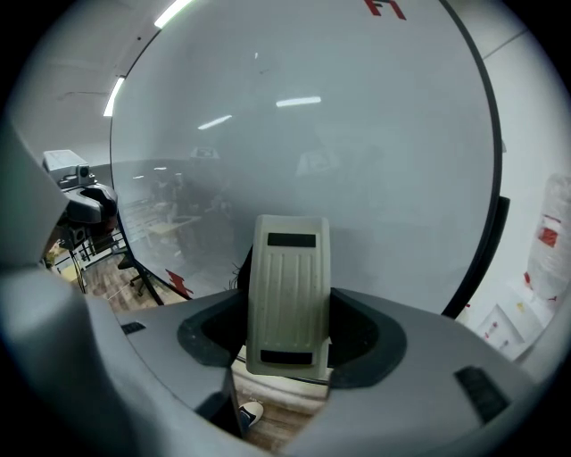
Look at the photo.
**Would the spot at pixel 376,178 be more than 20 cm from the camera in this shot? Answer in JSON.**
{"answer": false}

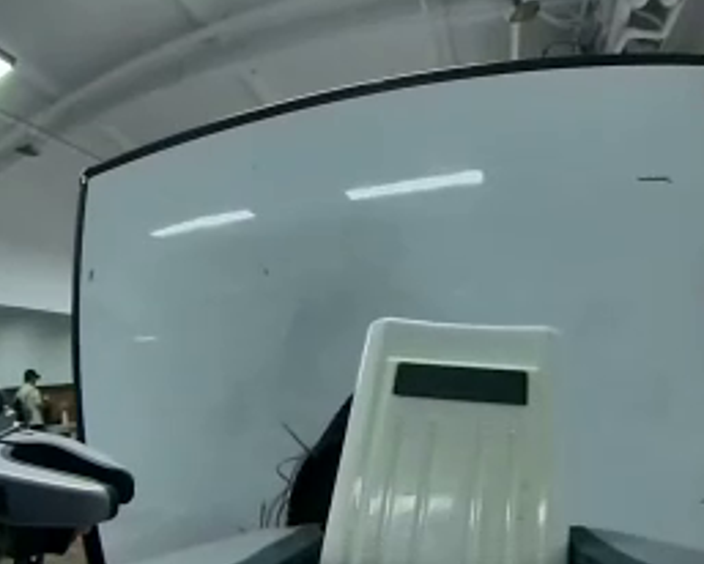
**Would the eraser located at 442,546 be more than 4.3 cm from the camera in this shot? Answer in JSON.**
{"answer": true}

